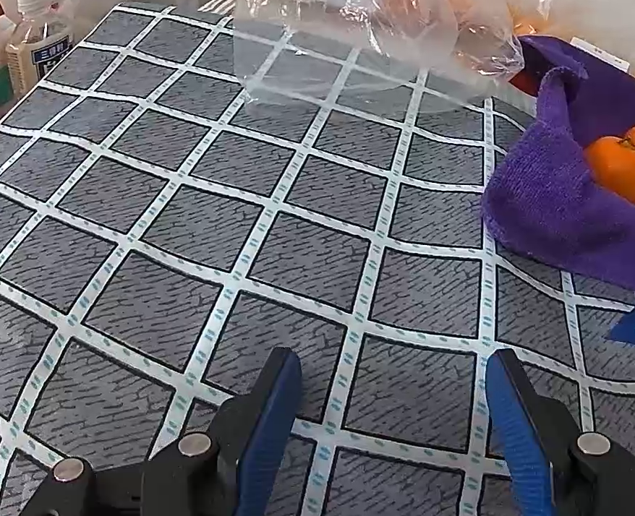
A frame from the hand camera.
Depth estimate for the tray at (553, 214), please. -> about 15.4 cm
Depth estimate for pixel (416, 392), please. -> about 12.8 cm
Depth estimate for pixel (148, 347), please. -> about 12.5 cm
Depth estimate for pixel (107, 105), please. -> about 19.7 cm
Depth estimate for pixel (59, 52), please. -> about 27.6 cm
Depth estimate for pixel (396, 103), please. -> about 22.4 cm
